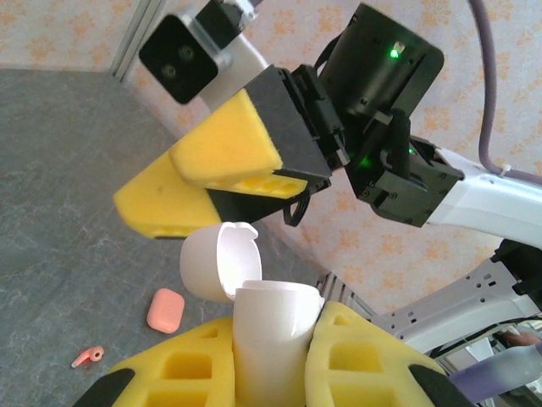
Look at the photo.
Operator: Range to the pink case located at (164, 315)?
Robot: 17.3 inches
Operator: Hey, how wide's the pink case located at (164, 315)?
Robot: 1.7 inches
